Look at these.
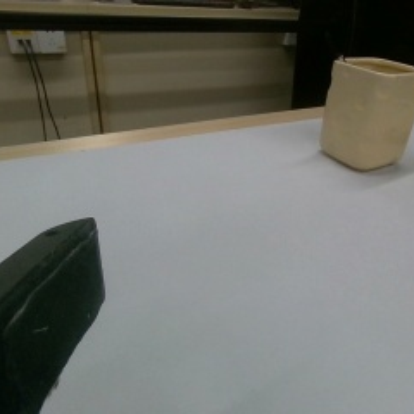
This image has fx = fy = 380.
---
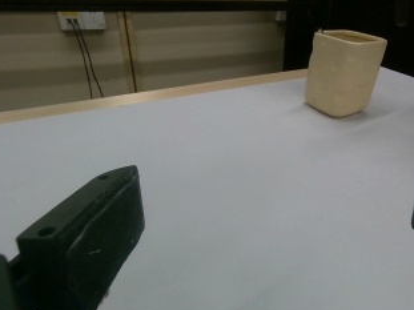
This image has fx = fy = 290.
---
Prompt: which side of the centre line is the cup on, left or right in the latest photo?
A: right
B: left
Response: A

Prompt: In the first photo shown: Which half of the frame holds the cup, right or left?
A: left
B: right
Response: B

